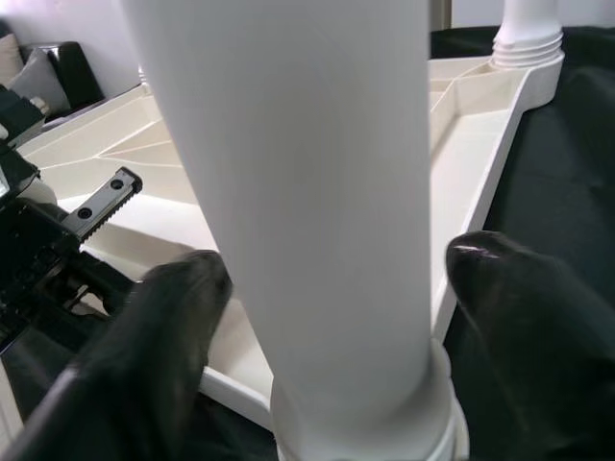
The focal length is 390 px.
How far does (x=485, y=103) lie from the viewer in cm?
33.0

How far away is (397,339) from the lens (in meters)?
0.07

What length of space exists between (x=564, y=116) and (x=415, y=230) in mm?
343

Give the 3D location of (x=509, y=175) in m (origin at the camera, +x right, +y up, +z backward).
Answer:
(0.136, 0.033, -0.261)

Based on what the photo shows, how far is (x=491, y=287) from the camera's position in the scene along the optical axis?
0.257 ft

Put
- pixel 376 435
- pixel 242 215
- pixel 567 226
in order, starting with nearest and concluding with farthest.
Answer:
pixel 242 215, pixel 376 435, pixel 567 226

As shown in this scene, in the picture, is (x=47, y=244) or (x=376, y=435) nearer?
(x=376, y=435)

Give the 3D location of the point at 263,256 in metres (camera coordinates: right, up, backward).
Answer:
(-0.007, -0.005, -0.061)

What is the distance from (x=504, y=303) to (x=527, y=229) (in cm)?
16.4

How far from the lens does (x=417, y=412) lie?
0.278 ft

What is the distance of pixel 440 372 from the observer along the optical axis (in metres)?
0.09

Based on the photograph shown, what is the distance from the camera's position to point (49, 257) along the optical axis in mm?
157

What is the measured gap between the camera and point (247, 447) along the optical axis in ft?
0.46

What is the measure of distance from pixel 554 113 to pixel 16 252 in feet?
1.27

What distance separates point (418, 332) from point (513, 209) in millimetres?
189

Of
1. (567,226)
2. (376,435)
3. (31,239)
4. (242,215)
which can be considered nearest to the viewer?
(242,215)

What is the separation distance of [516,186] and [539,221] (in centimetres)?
3.8

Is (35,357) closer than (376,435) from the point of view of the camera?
No

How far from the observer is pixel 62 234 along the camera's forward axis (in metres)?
0.16

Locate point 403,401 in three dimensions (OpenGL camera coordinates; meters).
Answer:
(0.020, -0.037, -0.081)

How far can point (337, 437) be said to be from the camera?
0.275 ft

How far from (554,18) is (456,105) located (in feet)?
0.30

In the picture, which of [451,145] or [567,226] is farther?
[451,145]
